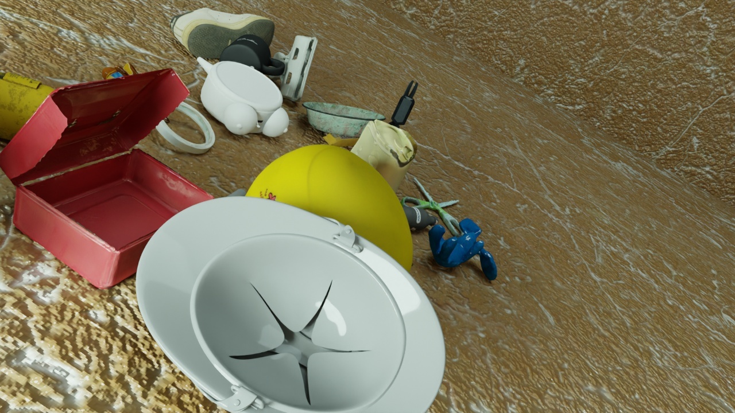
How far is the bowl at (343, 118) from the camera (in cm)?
98.7
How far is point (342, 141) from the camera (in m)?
0.981
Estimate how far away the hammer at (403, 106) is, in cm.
99.9
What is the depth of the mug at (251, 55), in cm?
100.5
